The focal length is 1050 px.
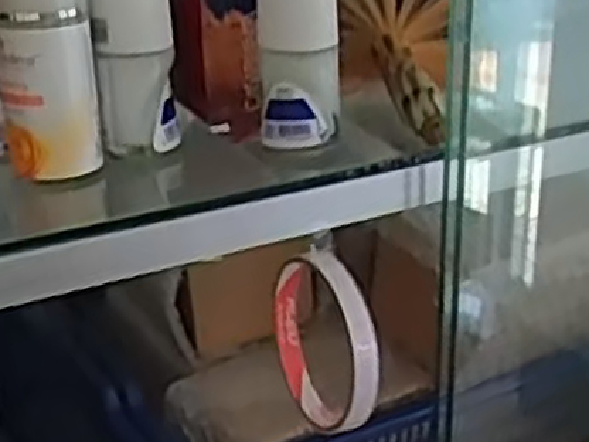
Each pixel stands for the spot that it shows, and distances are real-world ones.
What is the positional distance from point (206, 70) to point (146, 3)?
0.049 m

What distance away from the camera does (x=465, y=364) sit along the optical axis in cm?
57.6

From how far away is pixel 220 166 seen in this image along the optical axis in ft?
1.725

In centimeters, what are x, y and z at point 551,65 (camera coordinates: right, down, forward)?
(57.2, -34.5, 232.3)

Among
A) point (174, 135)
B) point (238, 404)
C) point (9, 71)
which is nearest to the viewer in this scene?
point (9, 71)

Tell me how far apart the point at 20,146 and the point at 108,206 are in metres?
0.052

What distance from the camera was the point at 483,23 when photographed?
2.502 m

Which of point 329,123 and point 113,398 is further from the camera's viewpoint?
point 113,398

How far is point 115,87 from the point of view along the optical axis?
0.473 meters

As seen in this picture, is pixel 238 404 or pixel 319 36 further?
pixel 238 404

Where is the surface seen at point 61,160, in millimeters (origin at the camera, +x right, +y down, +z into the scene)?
(-100, -26, 454)

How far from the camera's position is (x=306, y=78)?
1.559 ft

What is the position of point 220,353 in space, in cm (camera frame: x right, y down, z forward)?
(-4.5, 8.0, 63.4)

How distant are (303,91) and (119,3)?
0.090 m

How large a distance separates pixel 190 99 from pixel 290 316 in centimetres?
11.8

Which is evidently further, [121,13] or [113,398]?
[113,398]

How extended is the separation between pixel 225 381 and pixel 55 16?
257mm

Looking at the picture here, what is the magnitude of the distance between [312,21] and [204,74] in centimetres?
6.6

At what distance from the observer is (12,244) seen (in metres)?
0.516

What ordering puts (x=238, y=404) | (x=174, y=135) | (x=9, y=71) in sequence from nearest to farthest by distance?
(x=9, y=71)
(x=174, y=135)
(x=238, y=404)

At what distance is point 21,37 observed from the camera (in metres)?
0.435

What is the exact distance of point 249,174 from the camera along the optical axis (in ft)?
1.712

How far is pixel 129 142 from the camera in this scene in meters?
0.481
